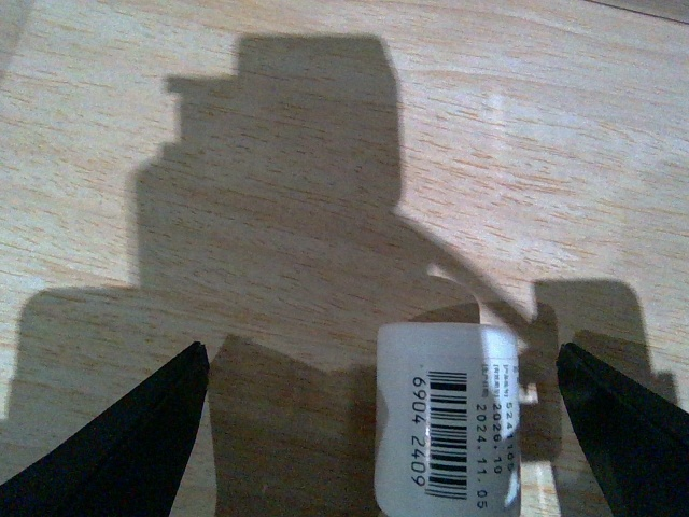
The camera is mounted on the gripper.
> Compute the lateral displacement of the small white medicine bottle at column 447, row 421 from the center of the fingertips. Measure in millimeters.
It comes to 12 millimeters right.
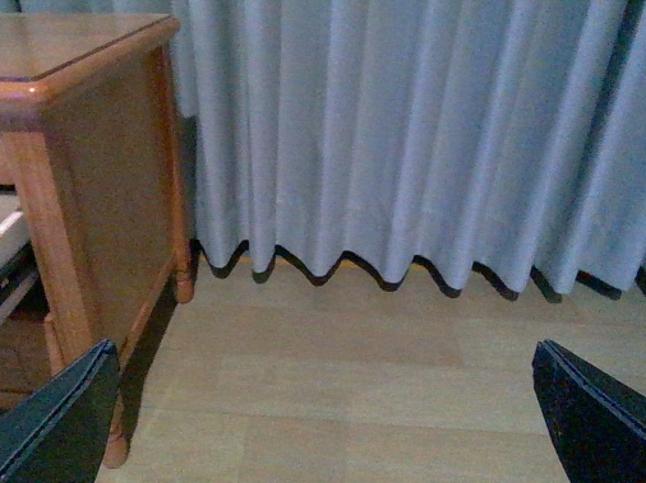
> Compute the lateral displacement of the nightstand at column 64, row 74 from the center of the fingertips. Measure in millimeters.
It comes to 194 millimeters left.
